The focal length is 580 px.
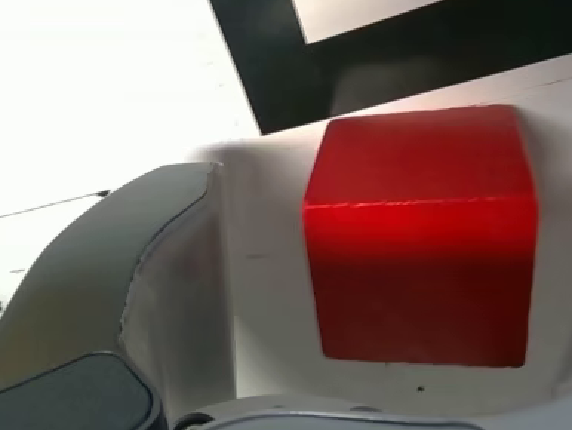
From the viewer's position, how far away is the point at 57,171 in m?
0.16

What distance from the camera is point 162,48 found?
0.455ft

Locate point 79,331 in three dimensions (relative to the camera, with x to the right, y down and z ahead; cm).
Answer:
(-2.8, 1.6, 7.5)

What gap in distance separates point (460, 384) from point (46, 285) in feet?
0.44

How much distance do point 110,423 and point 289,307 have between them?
113mm

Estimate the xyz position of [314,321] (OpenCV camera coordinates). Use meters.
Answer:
(0.008, 0.032, 0.176)

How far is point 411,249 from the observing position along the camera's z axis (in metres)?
0.10

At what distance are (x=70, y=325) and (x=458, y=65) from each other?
0.10 meters

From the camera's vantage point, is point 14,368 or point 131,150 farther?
point 131,150

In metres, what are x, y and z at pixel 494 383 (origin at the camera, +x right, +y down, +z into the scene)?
(0.060, 0.049, 0.176)

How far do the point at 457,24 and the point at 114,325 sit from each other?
0.09 meters

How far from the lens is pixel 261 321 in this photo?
180 mm

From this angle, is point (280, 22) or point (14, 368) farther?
point (280, 22)

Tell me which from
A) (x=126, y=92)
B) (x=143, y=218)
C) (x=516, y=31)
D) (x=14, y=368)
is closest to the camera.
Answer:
(x=14, y=368)

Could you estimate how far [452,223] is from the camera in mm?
102

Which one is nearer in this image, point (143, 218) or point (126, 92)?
point (143, 218)

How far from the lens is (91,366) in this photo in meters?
0.07

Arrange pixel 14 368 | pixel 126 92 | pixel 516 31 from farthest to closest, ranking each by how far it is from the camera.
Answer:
pixel 126 92
pixel 516 31
pixel 14 368

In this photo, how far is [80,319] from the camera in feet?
0.25

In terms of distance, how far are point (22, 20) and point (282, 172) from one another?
0.08 m

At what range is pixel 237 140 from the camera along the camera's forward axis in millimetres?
148

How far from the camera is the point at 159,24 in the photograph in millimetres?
136

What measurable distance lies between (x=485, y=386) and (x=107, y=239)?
0.13 meters
